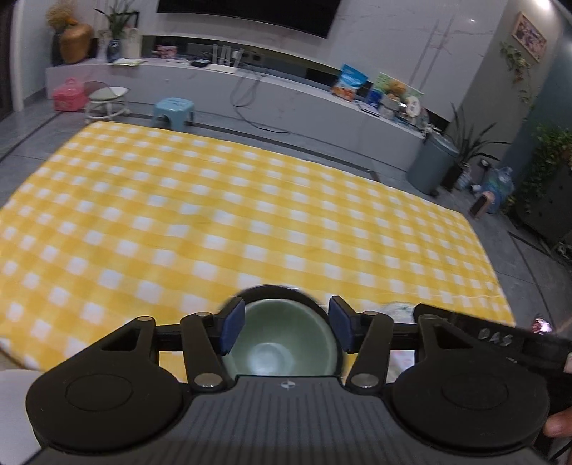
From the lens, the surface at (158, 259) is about 336 mm away.
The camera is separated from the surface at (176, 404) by 48 mm.
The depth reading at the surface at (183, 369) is 253 mm.
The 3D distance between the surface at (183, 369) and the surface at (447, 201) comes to 1990 mm.
